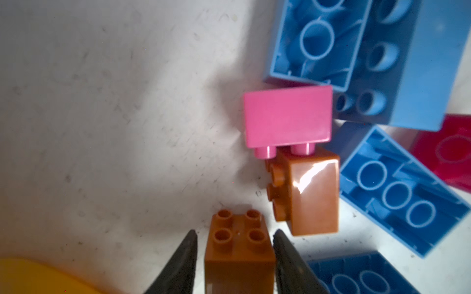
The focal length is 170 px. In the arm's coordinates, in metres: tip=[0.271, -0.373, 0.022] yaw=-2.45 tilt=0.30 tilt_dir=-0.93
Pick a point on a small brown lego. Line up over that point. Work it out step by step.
Small brown lego: at (239, 256)
Going straight down, the gripper lands at: (234, 237)
Offset right in the picture ≈ 0.002 m
Offset up in the picture ≈ 0.007 m, ignoring height (the point only appears below the landing spot because of the viewpoint)
Picture right, in the arm's axes = (cos(yaw), sin(yaw)) = (cos(-2.45), sin(-2.45)) = (-0.770, -0.638)
Picture up, in the arm's axes = (-sin(yaw), cos(yaw)) = (0.638, -0.770)
Move = offset right * picture right + offset up * picture up = 0.002 * (-0.770, -0.638) + 0.007 * (0.638, -0.770) = (0.003, -0.007) m
Goal = tip + move = (0.271, -0.373) + (0.003, -0.007) = (0.274, -0.380) m
Length of the move = sqrt(0.003^2 + (-0.007)^2) = 0.008 m
Lined up before the move (within 0.02 m)? 0.008 < 0.02, so yes
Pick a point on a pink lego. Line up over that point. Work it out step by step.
Pink lego: at (288, 115)
Going straight down, the gripper lands at: (234, 237)
Offset right in the picture ≈ 0.019 m
Offset up in the picture ≈ 0.065 m
Picture right, in the arm's axes = (cos(yaw), sin(yaw)) = (cos(-2.45), sin(-2.45)) = (-0.770, -0.638)
Picture up, in the arm's axes = (-sin(yaw), cos(yaw)) = (0.638, -0.770)
Move = offset right * picture right + offset up * picture up = 0.019 * (-0.770, -0.638) + 0.065 * (0.638, -0.770) = (0.027, -0.062) m
Goal = tip + move = (0.271, -0.373) + (0.027, -0.062) = (0.298, -0.435) m
Length of the move = sqrt(0.027^2 + (-0.062)^2) = 0.068 m
Lined up before the move (within 0.02 m)? 0.068 >= 0.02, so no
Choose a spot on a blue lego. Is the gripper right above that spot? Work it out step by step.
Blue lego: at (390, 186)
Going straight down, the gripper lands at: (234, 237)
Offset right in the picture ≈ 0.071 m
Offset up in the picture ≈ 0.034 m
Picture right, in the arm's axes = (cos(yaw), sin(yaw)) = (cos(-2.45), sin(-2.45)) = (-0.770, -0.638)
Picture up, in the arm's axes = (-sin(yaw), cos(yaw)) = (0.638, -0.770)
Move = offset right * picture right + offset up * picture up = 0.071 * (-0.770, -0.638) + 0.034 * (0.638, -0.770) = (-0.033, -0.071) m
Goal = tip + move = (0.271, -0.373) + (-0.033, -0.071) = (0.238, -0.444) m
Length of the move = sqrt((-0.033)^2 + (-0.071)^2) = 0.078 m
Lined up (within 0.02 m)? 0.078 >= 0.02, so no
